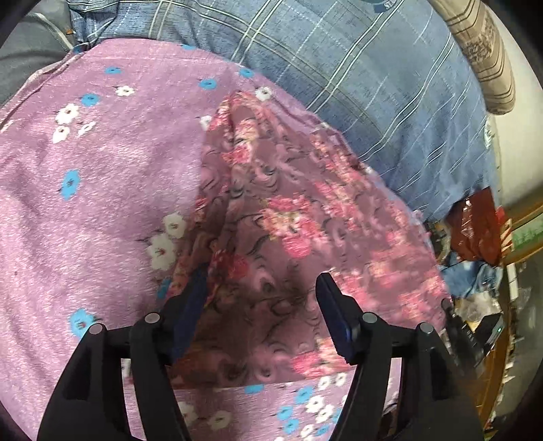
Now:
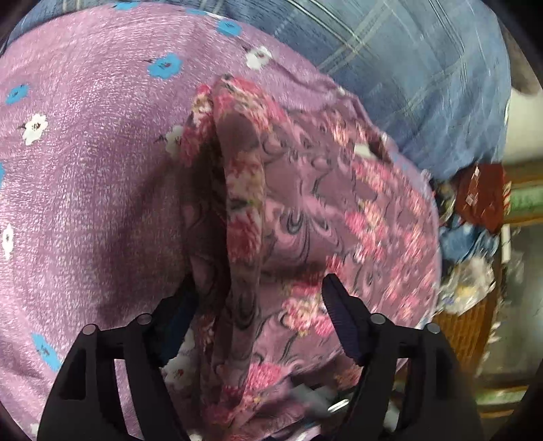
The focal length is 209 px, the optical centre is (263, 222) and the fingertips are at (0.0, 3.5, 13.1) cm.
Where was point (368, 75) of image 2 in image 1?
[345, 113]
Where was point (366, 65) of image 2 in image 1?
[342, 104]
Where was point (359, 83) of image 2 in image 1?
[339, 121]
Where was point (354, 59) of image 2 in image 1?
[332, 100]
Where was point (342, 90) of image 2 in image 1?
[325, 125]
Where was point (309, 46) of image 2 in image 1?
[299, 91]
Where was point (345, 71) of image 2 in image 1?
[327, 110]
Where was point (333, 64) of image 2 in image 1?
[317, 105]
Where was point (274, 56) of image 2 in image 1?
[273, 94]
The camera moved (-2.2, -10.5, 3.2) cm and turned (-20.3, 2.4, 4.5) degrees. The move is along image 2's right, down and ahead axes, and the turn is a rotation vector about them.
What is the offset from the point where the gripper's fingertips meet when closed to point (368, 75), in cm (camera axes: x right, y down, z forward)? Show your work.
Match in image 1: (345, 113)
Lens distortion: too large to triangulate
Depth ≈ 19.4 cm
Right of the camera ≈ 13.6 cm
Down from the camera ≈ -19.0 cm
Offset = (right, down, depth) - fingertips = (13.6, -19.0, 19.4) - (0.0, 3.5, 13.1) = (13.6, -22.5, 6.3) cm
If I closed now, would that point be between the fingertips? no
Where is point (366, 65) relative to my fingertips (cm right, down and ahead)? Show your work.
Match in image 1: (342, 104)
Lens distortion: too large to triangulate
Depth ≈ 18.0 cm
Right of the camera ≈ 12.8 cm
Down from the camera ≈ -19.5 cm
Offset = (right, down, depth) - fingertips = (12.8, -19.5, 18.0) - (0.0, 3.5, 13.1) = (12.8, -23.0, 4.9) cm
If I closed now, would that point be between the fingertips? no
